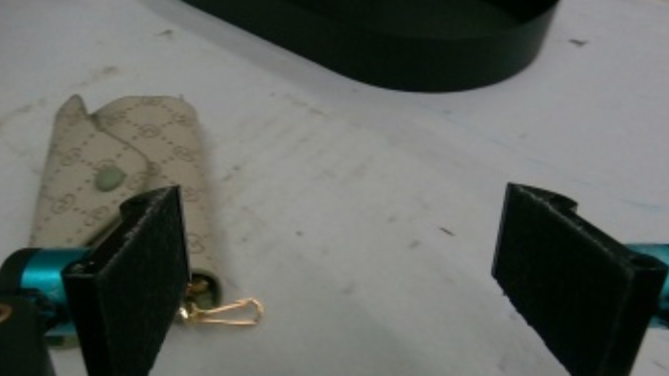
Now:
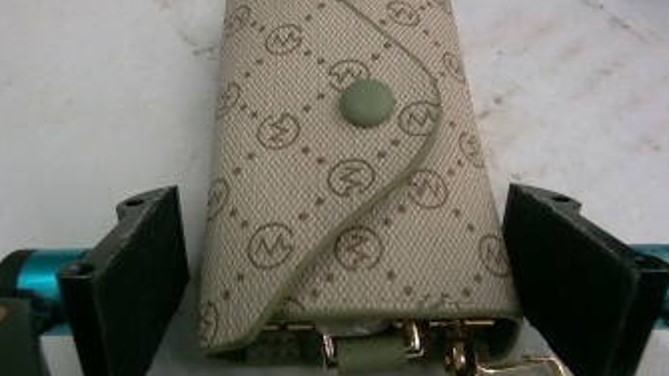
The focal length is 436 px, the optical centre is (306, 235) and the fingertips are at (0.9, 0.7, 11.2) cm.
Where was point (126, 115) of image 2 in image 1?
out of view
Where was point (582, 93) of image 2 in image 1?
[289, 154]
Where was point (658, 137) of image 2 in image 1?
[333, 169]
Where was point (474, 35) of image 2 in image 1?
[225, 134]
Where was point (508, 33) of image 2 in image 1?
[246, 128]
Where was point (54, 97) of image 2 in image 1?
out of view
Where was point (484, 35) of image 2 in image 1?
[231, 132]
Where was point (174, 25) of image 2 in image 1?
[29, 165]
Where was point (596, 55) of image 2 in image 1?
[300, 131]
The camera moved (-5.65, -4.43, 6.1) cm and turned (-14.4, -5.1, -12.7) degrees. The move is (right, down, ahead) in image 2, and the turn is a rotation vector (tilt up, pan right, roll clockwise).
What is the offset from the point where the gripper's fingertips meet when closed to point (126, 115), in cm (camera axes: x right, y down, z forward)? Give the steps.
Same point in image 1: out of view, so can't triangulate
Depth by eye ~ 12.0 cm
Right of the camera = (x - centre x) * depth / focal length = (126 - 306) * 12.0 / 436 = -5.0 cm
Down from the camera = (y - centre y) * depth / focal length = (115 - 235) * 12.0 / 436 = -3.3 cm
Offset = (right, down, depth) - fingertips = (-5.0, -3.3, 12.0) - (0.9, 0.7, 11.2) = (-5.9, -4.0, 0.8) cm
Is that point where the fingertips would close? no
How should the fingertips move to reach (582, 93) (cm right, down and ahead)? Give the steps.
Same point in image 1: (289, 154)
Lens distortion: small
With the camera's turn undone = (289, 154) rotated by (14.4, 5.1, 12.7) degrees = (361, 35)
Shift in x = 361 - 582 = -221 px
Pixels from centre = 361 - 306 = 55 px
Depth = (focal length * move right - pixels from centre * move ahead) / shift = (436 * (-5.65) - 55 * 6.1) / (-221) = (-2463.4 - 335.5) / (-221) = -2798.9 / (-221) = 12.7 cm
Right of the camera = (x - centre x) * depth / focal length = (582 - 306) * 12.7 / 436 = 8.0 cm
Down from the camera = (y - centre y) * depth / focal length = (93 - 235) * 12.7 / 436 = -4.1 cm
Offset = (right, down, depth) - fingertips = (8.0, -4.1, 12.7) - (0.9, 0.7, 11.2) = (7.1, -4.8, 1.5) cm
Is that point where the fingertips would close? no
